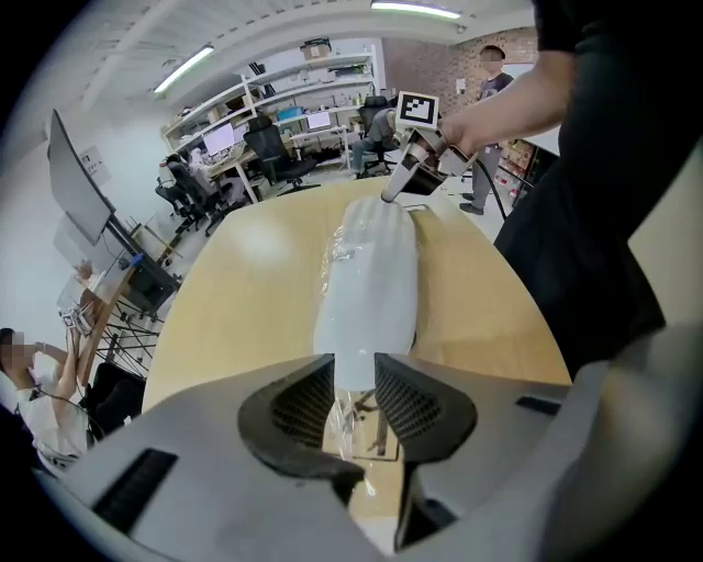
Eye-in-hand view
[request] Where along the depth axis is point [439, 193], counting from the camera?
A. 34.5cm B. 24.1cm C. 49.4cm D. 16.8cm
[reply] A
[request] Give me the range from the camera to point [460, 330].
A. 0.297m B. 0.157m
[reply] B
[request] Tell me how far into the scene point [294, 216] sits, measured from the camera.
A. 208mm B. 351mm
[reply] B
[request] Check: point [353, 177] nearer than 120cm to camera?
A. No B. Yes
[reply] A
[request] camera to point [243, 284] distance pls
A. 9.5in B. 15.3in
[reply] A
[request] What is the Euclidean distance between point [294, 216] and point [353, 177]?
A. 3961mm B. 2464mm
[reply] B
